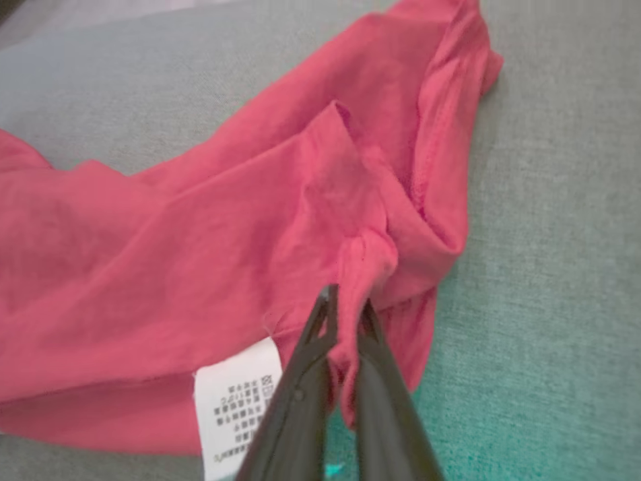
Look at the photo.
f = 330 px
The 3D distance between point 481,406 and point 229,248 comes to 9.9 cm.
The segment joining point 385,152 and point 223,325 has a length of 8.8 cm.
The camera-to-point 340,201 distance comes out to 11.2 cm.
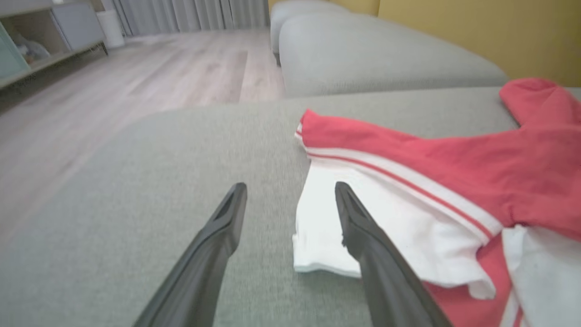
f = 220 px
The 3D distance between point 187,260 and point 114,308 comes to 12.9 cm.
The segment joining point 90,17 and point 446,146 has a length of 299.2 cm.
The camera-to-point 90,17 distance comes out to 192.3 cm.
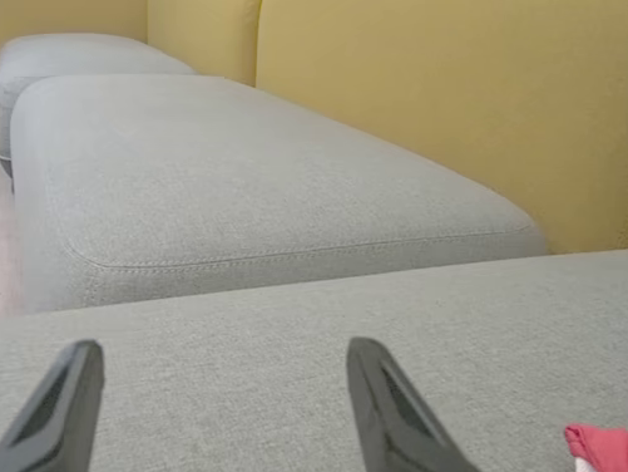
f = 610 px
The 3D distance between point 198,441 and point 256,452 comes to 2.5 cm.
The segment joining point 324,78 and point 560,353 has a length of 103.6 cm.
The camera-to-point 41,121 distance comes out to 99.6 cm.
